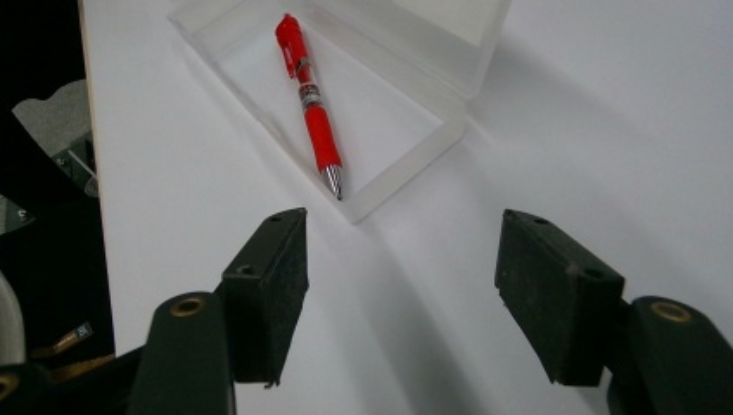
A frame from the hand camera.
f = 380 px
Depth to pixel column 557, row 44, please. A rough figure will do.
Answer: about 19 cm
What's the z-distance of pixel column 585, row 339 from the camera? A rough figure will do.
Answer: about 7 cm
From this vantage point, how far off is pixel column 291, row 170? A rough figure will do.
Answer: about 19 cm
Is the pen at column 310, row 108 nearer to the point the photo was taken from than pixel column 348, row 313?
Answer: nope
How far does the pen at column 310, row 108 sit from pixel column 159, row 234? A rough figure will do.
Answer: about 10 cm
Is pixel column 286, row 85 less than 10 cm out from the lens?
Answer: nope
